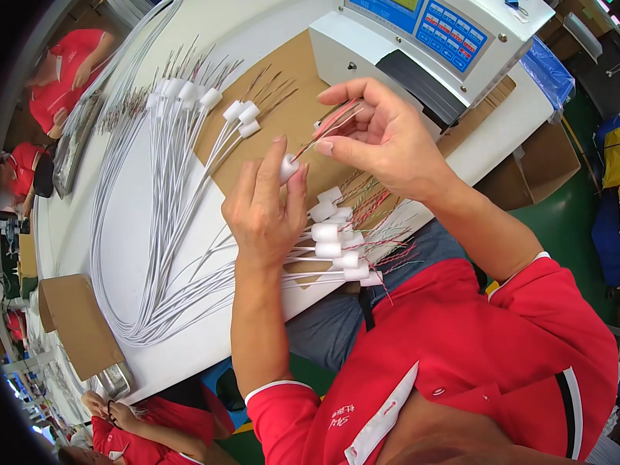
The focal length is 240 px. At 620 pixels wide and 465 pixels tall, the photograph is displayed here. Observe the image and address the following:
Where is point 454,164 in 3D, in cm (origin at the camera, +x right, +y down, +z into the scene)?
(22.9, -10.9, 32.0)

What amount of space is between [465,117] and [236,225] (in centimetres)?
39.0

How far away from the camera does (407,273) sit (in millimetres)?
452

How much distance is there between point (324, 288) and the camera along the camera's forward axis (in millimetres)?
349

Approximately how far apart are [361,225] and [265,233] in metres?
0.167

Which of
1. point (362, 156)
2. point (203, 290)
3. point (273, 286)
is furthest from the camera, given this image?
point (203, 290)

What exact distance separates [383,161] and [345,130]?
0.069 m

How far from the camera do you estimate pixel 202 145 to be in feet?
1.280

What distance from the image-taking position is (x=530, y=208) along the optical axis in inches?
28.43

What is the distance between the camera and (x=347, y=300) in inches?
21.12

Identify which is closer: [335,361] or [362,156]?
[362,156]

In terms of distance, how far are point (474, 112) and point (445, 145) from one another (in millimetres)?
102

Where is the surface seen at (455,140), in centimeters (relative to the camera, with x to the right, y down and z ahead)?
(23.3, -15.1, 31.3)

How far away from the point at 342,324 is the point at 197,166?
0.436 m

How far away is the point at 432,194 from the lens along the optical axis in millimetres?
178

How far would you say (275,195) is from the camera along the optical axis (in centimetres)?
21.7

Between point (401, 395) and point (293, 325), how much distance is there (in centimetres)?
31.9

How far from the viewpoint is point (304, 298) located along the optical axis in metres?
0.352

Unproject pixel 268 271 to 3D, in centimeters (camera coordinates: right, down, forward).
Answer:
(-4.9, 4.5, 27.4)

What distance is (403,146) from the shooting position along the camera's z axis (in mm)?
171

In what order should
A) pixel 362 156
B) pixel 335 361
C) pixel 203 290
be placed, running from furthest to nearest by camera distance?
pixel 335 361 > pixel 203 290 > pixel 362 156
